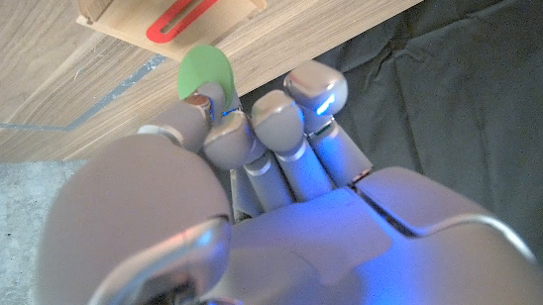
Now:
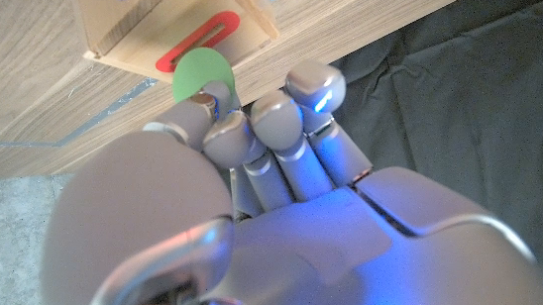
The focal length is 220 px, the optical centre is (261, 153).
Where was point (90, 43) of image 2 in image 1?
[81, 6]
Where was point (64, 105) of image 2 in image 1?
[71, 87]
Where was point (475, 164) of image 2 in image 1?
[479, 150]
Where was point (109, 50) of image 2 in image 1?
[100, 15]
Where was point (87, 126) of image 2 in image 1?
[94, 110]
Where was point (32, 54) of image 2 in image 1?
[37, 34]
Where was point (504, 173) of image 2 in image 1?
[510, 159]
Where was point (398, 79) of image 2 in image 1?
[401, 64]
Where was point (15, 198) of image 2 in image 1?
[29, 181]
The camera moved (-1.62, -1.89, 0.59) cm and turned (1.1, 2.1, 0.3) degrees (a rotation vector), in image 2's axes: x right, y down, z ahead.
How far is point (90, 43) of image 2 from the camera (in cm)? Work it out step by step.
In image 1: (81, 6)
Lens distortion: small, but non-square pixels can throw off triangulation
Depth by eye ≈ 11.8 cm
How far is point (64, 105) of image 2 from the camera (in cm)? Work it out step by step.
In image 1: (71, 87)
Lens distortion: small, but non-square pixels can throw off triangulation
Depth by eye ≈ 30.5 cm
